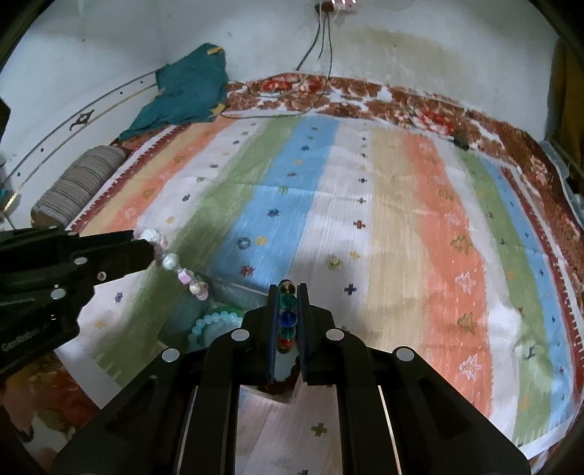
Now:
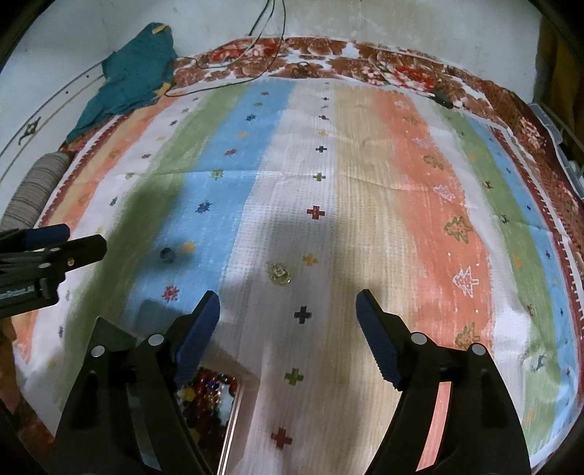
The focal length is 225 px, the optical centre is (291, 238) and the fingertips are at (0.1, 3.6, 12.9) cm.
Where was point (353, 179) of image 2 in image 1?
[386, 204]
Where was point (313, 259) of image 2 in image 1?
[357, 255]
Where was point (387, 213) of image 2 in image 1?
[408, 230]
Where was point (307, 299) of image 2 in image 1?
[353, 280]
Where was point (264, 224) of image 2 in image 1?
[322, 229]
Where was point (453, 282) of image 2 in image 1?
[455, 281]
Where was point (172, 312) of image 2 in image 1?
[248, 283]
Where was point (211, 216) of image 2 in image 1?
[280, 220]
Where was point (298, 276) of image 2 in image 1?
[346, 265]
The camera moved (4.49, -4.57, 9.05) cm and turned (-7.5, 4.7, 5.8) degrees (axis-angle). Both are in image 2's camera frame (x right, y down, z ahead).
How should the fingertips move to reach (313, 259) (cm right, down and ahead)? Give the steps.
In image 1: (357, 255)
Lens distortion: small
Without the rotation = (357, 255) rotated by (7.5, -4.7, -5.8) degrees = (337, 220)
Shift in y = 220 - 259 = -39 px
Pixels from centre = 220 - 238 = -18 px
Depth = (focal length · move down - pixels from centre · move ahead) / shift = (225 · (-4.57) - (-18) · 9.05) / (-39) = (-1028.25 - (-162.9)) / (-39) = -865.35 / (-39) = 22.2 cm
Right of the camera = (x - centre x) · depth / focal length = (313 - 291) · 22.2 / 225 = 2.2 cm
Down from the camera = (y - centre y) · depth / focal length = (259 - 238) · 22.2 / 225 = 2.1 cm
Offset = (right, down, depth) - fingertips = (2.2, 2.1, 22.2) - (0.1, 3.6, 12.9) = (2.1, -1.5, 9.3) cm
If I closed now, would that point be between the fingertips? no
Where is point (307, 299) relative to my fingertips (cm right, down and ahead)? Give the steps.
In image 1: (353, 280)
Lens distortion: small
Without the rotation = (353, 280) rotated by (7.5, -4.7, -5.8) degrees = (335, 244)
Shift in y = 244 - 299 = -55 px
Pixels from centre = 244 - 238 = 6 px
Depth = (focal length · move down - pixels from centre · move ahead) / shift = (225 · (-4.57) - 6 · 9.05) / (-55) = (-1028.25 - 54.3) / (-55) = -1082.55 / (-55) = 19.7 cm
Right of the camera = (x - centre x) · depth / focal length = (307 - 291) · 19.7 / 225 = 1.4 cm
Down from the camera = (y - centre y) · depth / focal length = (299 - 238) · 19.7 / 225 = 5.3 cm
Offset = (right, down, depth) - fingertips = (1.4, 5.3, 19.7) - (0.1, 3.6, 12.9) = (1.3, 1.7, 6.8) cm
If I closed now, would that point be between the fingertips? no
